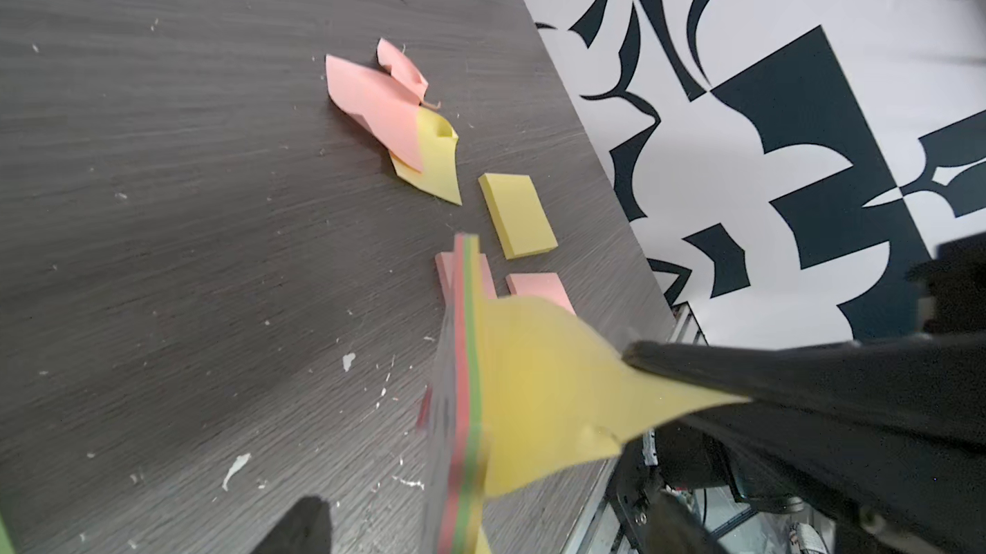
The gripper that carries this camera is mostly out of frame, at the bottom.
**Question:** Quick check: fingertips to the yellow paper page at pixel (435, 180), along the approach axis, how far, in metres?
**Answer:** 0.302 metres

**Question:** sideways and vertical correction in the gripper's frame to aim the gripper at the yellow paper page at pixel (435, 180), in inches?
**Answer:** 1.3 inches left; 1.1 inches down

